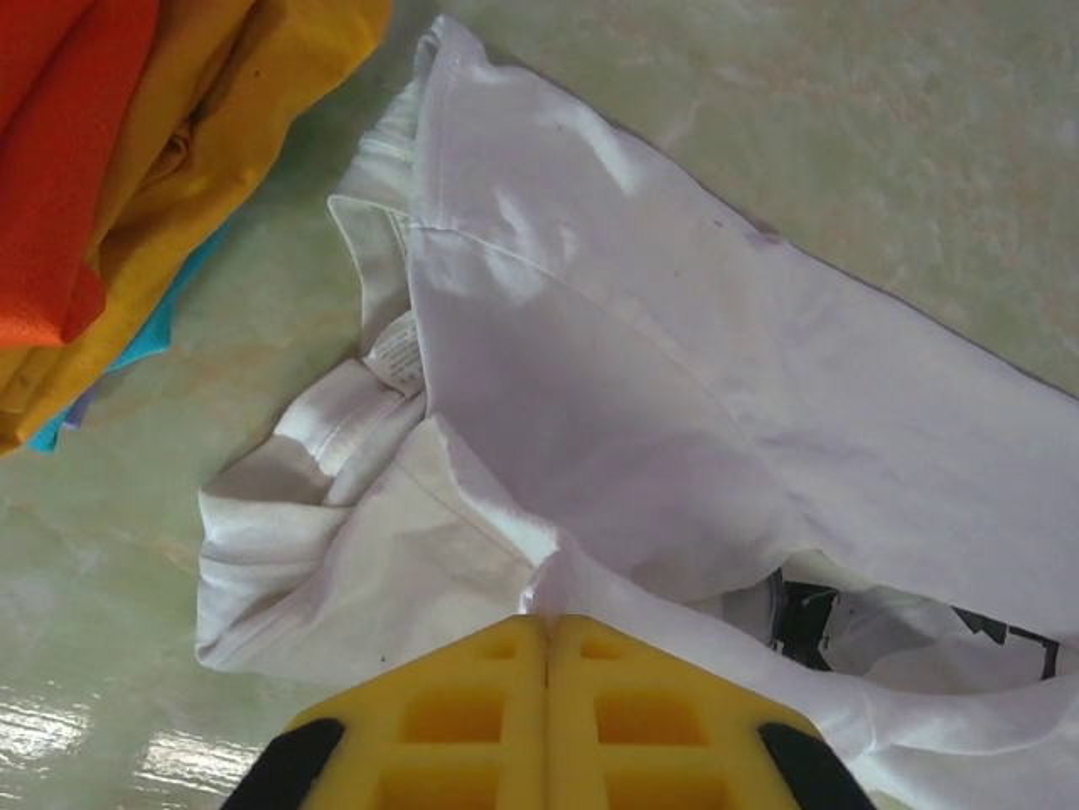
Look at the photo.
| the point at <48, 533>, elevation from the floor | 0.0 cm. |
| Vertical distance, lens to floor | 25.9 cm. |
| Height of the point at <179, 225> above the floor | 5.0 cm. |
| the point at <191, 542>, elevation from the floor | 0.0 cm. |
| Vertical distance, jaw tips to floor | 16.9 cm. |
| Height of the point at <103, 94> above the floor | 7.2 cm. |
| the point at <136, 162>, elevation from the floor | 6.3 cm. |
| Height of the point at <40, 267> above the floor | 8.3 cm. |
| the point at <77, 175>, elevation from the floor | 7.6 cm. |
